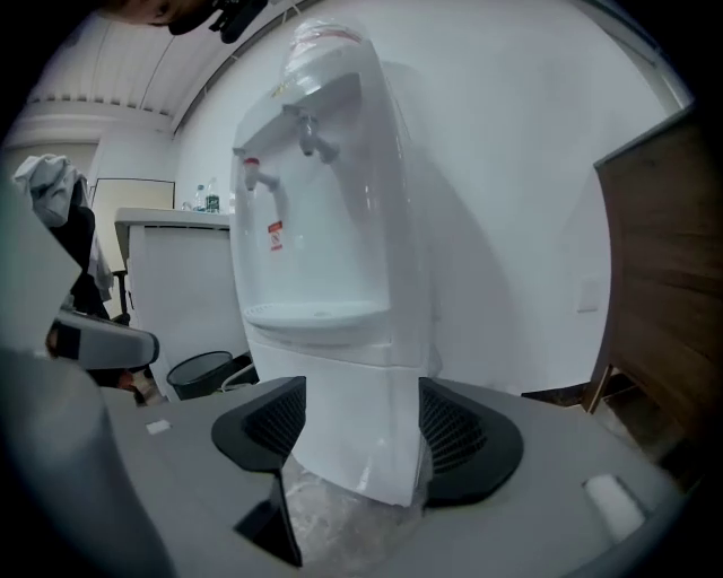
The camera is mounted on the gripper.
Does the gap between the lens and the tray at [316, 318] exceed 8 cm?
yep

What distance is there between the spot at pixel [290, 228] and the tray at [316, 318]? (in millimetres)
137 mm

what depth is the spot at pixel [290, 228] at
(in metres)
0.214 m

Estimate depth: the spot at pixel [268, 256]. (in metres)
0.238 m

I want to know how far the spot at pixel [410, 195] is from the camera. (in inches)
5.0 in

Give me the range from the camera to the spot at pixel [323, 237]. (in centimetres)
19.6 cm

